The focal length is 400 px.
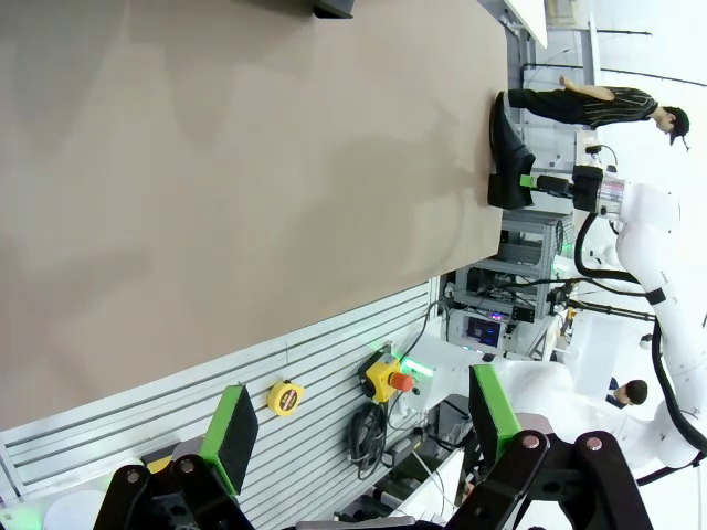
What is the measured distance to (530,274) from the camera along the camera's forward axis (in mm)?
2454

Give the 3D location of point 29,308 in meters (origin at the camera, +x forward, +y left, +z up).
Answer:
(0.236, 0.250, -0.028)

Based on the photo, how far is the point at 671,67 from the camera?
7.957 ft

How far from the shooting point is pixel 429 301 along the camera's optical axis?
1.032m

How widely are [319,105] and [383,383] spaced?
57.4cm

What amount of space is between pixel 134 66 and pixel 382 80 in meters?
0.346

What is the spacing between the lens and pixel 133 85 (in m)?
0.269

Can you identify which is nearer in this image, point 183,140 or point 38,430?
point 183,140

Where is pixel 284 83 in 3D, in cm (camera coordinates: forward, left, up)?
(39.1, 7.4, 20.1)

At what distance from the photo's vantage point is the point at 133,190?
29.3cm

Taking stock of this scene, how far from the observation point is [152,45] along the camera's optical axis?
0.890 feet

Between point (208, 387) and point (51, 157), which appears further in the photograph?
point (208, 387)

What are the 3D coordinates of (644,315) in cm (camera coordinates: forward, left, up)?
(241.3, -214.0, -31.7)

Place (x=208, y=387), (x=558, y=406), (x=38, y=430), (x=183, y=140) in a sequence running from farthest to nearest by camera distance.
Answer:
(x=558, y=406) > (x=208, y=387) > (x=38, y=430) > (x=183, y=140)

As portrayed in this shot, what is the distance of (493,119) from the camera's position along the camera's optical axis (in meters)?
0.831

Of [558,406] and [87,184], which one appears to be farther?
[558,406]

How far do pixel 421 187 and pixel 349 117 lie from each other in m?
0.208

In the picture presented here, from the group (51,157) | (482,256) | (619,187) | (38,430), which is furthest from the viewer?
(482,256)

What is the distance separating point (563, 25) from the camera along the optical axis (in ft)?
9.807

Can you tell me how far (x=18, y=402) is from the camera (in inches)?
9.03

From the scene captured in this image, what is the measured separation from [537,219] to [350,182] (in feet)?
7.925

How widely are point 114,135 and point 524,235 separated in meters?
2.973

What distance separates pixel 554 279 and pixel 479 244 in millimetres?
1790
